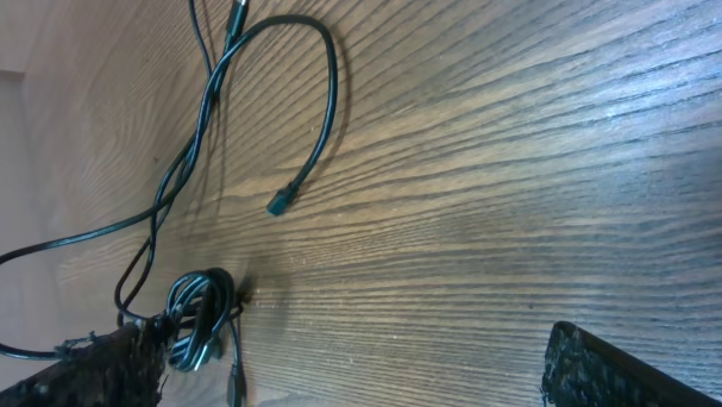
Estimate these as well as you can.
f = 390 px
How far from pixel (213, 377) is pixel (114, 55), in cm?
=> 36.9 centimeters
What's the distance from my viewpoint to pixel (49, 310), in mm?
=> 756 millimeters
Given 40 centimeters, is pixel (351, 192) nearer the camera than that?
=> Yes
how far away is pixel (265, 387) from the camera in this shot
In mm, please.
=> 314 millimeters
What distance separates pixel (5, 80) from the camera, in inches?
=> 30.1 inches
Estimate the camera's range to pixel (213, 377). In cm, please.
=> 37.1 centimeters
